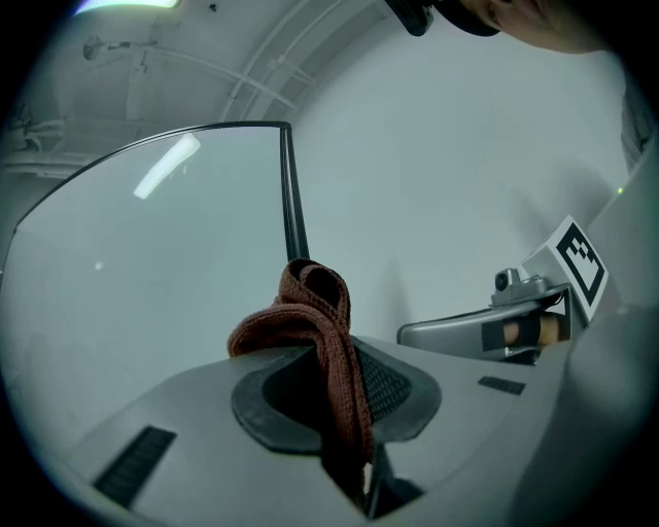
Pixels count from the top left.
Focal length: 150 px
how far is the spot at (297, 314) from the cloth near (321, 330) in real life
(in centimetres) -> 1.6
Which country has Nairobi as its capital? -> Kenya.
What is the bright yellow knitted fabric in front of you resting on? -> The knitted fabric is brown, not yellow; it rests on a dark gripper piece.
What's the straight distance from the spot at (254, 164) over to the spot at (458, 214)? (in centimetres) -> 43.3
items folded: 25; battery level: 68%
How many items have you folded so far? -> 25 items.
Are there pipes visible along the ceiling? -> Yes, there are pipes up there.
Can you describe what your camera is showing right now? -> A brown knitted fabric item is draped over a dark gripper piece in the middle of my view, with a clear framed panel behind it on the left. On the right there is a mirror and a white block with a black-and-white marker pattern. The background is a plain pale wall, with pipes along the ceiling above.
